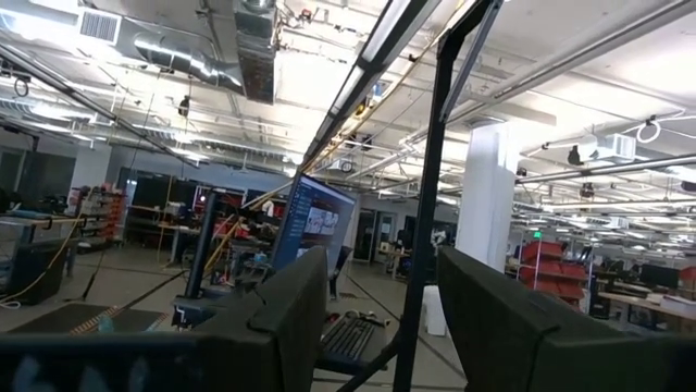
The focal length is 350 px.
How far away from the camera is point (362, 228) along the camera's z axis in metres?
6.100

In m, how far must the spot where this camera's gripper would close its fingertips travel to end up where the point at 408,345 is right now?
0.889

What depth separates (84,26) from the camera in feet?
11.664

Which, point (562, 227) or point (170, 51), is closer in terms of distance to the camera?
point (170, 51)

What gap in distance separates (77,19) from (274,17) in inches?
88.90

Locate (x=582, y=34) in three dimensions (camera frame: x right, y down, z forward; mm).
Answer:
(1791, -1290, 2699)

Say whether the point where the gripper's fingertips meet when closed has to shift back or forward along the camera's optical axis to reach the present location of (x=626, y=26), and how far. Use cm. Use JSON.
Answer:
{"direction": "forward", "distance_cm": 218.1}

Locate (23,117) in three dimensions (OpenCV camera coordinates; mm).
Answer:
(-5042, -1292, 5369)

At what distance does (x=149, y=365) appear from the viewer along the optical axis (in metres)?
0.036

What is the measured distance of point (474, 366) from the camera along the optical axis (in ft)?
0.264

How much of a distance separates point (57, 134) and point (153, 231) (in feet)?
6.847

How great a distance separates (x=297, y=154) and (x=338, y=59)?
8.649 ft

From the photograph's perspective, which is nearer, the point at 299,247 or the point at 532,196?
the point at 299,247

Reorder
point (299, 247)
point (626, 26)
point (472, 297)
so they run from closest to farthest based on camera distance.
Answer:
point (472, 297) → point (299, 247) → point (626, 26)

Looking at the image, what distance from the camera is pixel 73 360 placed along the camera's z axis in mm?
36

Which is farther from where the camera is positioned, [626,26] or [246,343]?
[626,26]

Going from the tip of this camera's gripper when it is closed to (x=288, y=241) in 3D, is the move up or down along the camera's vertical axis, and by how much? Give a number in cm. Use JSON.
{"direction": "down", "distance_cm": 12.7}

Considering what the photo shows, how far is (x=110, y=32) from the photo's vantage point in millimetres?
3600

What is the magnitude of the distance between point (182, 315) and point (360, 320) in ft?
2.599

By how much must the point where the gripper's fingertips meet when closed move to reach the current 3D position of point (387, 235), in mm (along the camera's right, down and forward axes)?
(616, 572, 5928)

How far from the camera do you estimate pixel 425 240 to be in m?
0.904

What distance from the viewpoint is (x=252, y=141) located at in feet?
20.024

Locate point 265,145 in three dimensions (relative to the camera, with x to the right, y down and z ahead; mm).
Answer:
(-1472, -962, 6095)

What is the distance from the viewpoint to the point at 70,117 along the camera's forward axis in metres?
5.530

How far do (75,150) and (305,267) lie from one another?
23.097 ft

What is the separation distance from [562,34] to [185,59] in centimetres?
366.7

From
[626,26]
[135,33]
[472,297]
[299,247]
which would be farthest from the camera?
[135,33]
